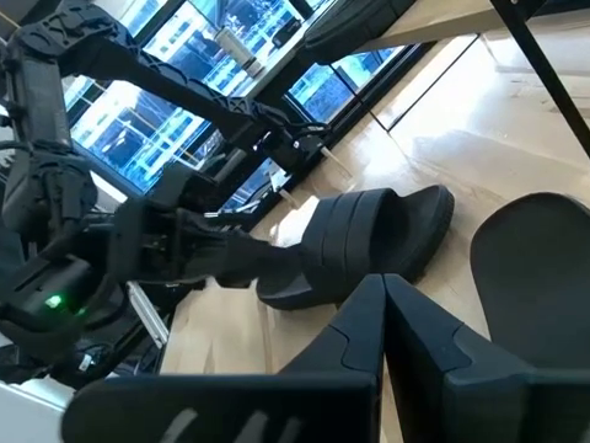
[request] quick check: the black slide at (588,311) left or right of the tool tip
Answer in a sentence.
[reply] To bring the tool in line with the black slide at (588,311), nudge it right.
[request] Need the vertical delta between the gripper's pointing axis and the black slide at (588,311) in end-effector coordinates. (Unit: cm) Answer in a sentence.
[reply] To bring the jaws onto the black slide at (588,311) vertically in the wrist view, the gripper should travel 6.3 centimeters down.
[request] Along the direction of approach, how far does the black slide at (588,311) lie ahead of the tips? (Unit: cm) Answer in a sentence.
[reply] Projected onto the approach axis, the distance from the fingertips to the black slide at (588,311) comes to 8.6 centimeters.
